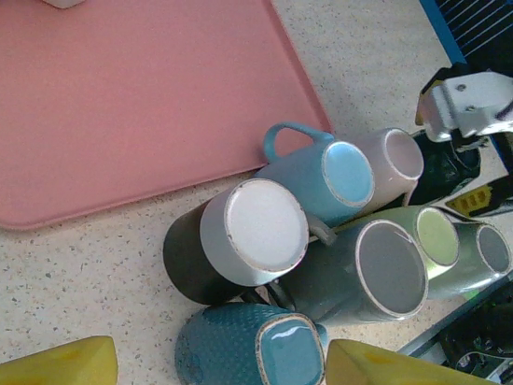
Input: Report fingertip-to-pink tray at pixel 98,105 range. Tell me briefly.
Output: Distance from the fingertips to the pink tray: 29.4 cm.
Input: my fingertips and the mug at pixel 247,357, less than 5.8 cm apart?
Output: Nope
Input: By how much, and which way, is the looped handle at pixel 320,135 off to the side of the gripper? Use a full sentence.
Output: I need to move sideways to line up with the looped handle at pixel 320,135, and the move is 8.3 cm to the right.
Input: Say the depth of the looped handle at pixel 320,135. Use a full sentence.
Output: From the viewpoint of this photo, the looped handle at pixel 320,135 is 30.8 cm away.
